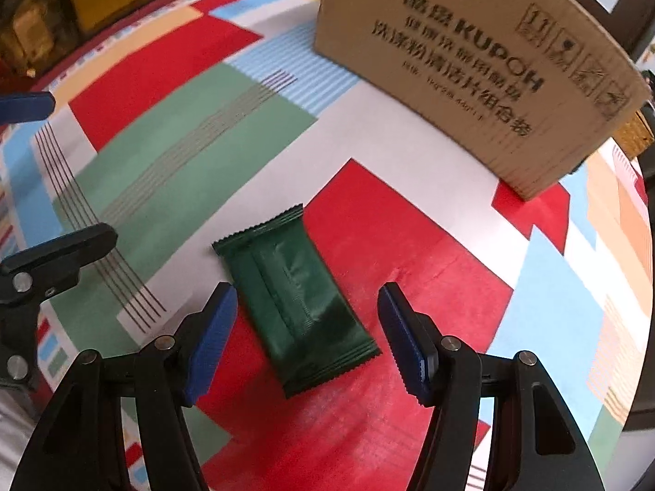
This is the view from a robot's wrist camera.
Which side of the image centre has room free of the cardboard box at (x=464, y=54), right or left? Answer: Left.
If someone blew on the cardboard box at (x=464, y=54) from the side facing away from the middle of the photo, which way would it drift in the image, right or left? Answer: Left.
